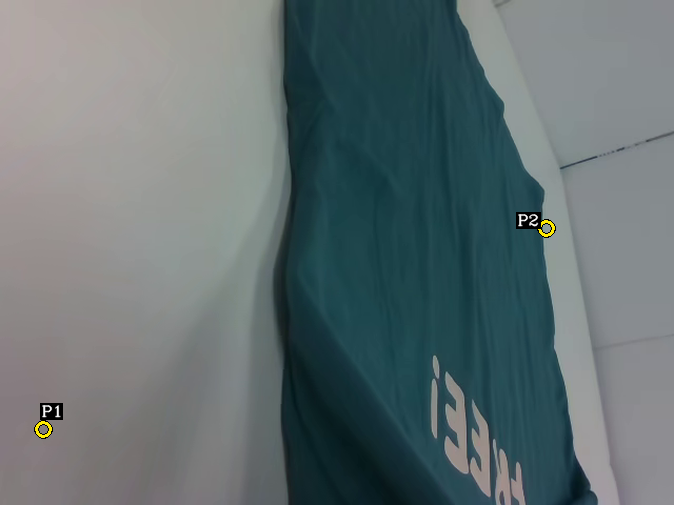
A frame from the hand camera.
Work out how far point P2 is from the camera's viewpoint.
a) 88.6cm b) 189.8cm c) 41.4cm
a
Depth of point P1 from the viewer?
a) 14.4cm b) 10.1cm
a
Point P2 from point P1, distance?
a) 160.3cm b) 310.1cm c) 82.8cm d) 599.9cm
c
